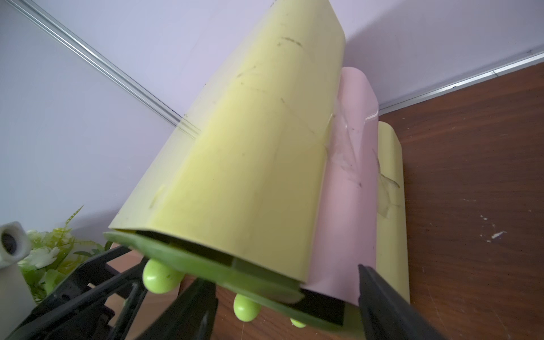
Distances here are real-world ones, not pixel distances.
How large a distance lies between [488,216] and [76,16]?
80.2 cm

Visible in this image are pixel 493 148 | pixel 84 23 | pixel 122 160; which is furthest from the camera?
pixel 122 160

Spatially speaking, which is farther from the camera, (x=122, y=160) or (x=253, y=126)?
(x=122, y=160)

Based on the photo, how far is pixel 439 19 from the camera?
0.807 ft

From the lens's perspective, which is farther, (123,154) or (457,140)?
(123,154)

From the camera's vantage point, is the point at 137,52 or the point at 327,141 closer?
the point at 327,141

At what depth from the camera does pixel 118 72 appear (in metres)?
0.535

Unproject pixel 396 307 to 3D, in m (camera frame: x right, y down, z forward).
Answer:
(0.041, 0.045, 0.067)

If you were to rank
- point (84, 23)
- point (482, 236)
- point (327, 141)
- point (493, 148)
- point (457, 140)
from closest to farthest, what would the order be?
point (327, 141) → point (482, 236) → point (493, 148) → point (457, 140) → point (84, 23)

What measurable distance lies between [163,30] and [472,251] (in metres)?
0.581

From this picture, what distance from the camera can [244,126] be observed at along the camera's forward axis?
9.0cm

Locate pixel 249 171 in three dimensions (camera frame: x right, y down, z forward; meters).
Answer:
(-0.013, 0.000, 0.080)

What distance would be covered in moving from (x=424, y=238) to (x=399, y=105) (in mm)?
230

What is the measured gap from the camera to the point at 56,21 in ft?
1.434

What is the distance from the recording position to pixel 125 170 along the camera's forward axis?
0.551 metres

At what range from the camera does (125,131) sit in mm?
557

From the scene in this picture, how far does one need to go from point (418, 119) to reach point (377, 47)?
0.409ft

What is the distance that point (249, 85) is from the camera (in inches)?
4.07

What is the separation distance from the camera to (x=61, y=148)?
46.7 cm

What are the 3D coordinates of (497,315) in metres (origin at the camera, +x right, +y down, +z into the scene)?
(0.175, 0.109, 0.152)

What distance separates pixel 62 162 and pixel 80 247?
198 millimetres

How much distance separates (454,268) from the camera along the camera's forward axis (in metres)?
0.183

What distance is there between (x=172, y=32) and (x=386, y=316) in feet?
1.679
